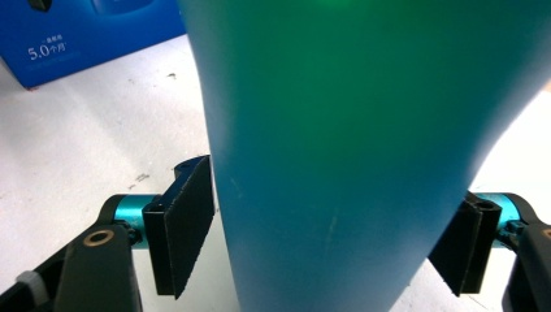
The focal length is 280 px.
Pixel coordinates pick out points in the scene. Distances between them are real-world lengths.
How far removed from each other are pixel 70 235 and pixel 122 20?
25.2cm

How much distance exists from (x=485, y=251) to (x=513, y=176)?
18.4 centimetres

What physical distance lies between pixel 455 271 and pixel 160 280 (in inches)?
3.20

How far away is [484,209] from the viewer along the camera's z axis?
7.1 cm

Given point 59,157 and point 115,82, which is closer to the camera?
point 59,157

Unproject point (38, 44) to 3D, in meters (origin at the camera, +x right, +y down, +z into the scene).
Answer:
(-0.229, -0.107, 0.271)

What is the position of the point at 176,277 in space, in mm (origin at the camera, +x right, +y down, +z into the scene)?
(-27, 33, 76)

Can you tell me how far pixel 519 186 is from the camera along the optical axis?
0.662ft

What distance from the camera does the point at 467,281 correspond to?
3.00 inches

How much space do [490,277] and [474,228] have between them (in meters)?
0.120

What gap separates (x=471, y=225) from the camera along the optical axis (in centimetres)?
7.2

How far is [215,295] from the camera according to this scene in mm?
148

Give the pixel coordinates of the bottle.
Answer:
[338,130]

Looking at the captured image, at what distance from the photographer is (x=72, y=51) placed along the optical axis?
0.295 m

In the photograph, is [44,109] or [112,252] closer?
[112,252]

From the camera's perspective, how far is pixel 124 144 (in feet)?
0.749

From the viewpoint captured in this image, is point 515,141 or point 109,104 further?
point 109,104

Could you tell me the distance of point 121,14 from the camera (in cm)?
31.2
